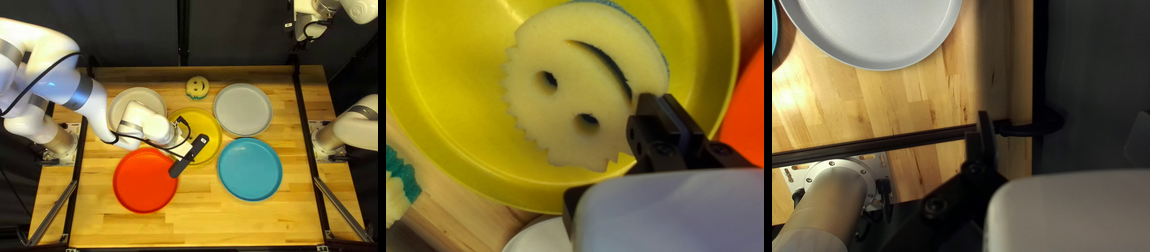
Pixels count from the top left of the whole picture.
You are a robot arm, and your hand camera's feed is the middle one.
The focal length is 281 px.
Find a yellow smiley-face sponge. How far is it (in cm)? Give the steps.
Pixel: (574, 86)
Opposite edges: (525, 134), (643, 26)
Apparent size = √((643 - 525)² + (134 - 26)²) = 160 px
True size ≈ 9.8 cm
Distance from the camera = focal length · true size / apparent size = 281 · 9.8 / 160 = 17.2 cm
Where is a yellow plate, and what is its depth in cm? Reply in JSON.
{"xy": [448, 66], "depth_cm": 22.6}
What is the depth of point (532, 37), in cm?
15.4
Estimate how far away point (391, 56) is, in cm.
22.1
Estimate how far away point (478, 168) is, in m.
0.26
